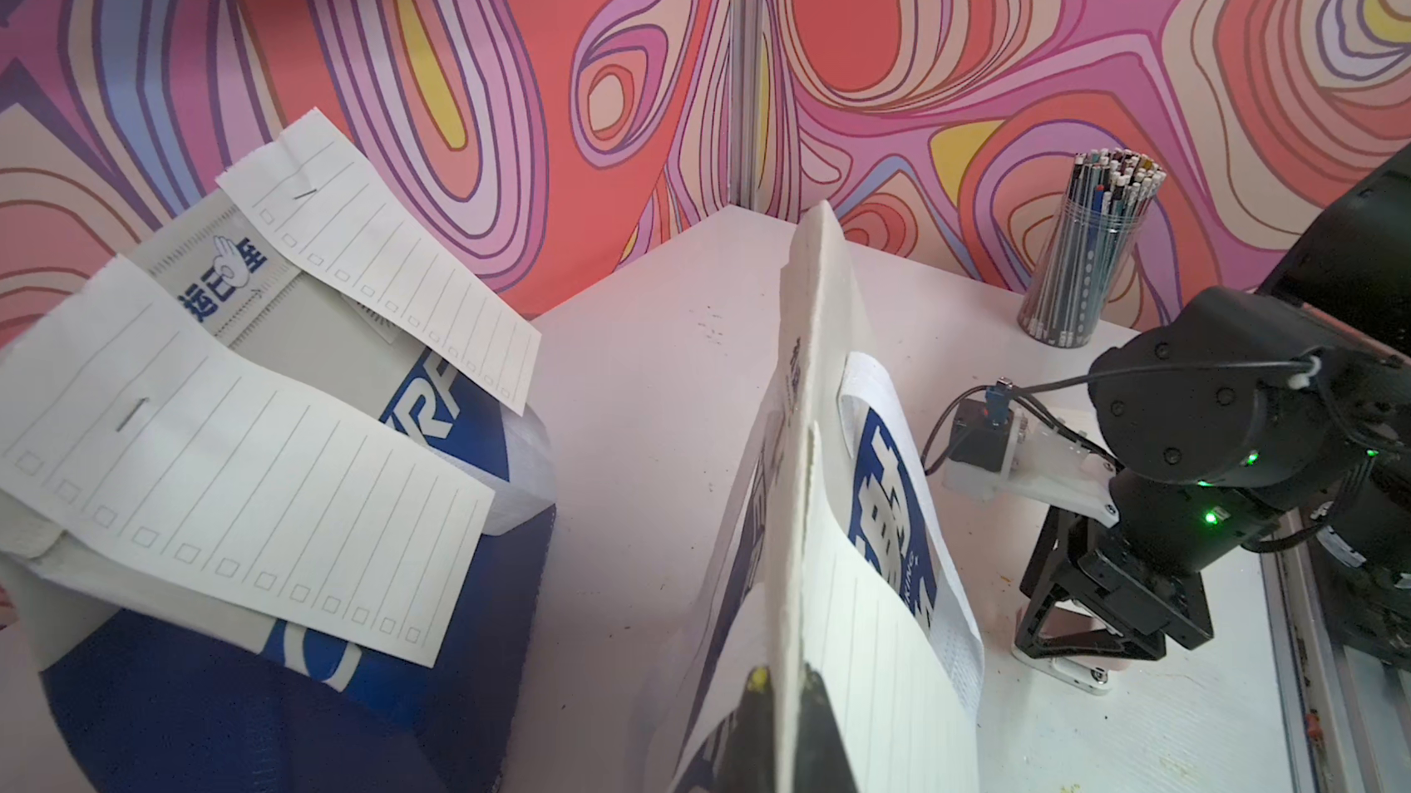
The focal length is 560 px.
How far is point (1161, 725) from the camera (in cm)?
34.3
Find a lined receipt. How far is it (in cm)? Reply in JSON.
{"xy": [214, 472], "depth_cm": 16.4}
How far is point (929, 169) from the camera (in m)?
0.773
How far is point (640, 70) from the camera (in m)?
0.674
